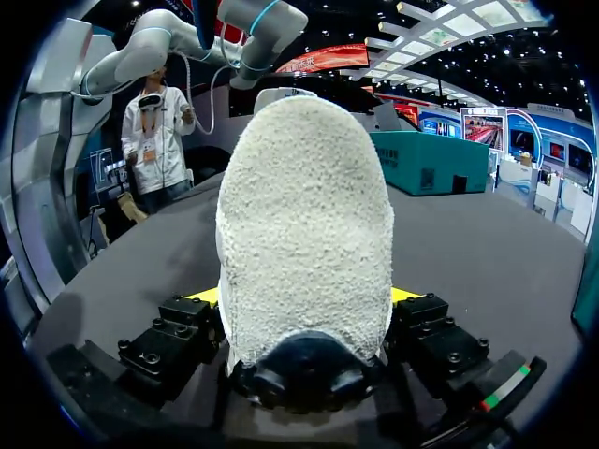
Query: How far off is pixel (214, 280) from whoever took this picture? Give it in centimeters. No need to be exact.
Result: 17 cm
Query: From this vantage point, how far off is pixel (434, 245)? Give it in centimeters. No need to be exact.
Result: 20 cm
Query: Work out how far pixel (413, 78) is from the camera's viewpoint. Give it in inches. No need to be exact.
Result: 168 in
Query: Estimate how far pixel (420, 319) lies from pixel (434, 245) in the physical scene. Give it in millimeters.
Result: 183 mm
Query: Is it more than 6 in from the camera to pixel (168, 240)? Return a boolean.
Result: true
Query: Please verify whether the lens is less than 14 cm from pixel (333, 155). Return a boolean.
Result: true
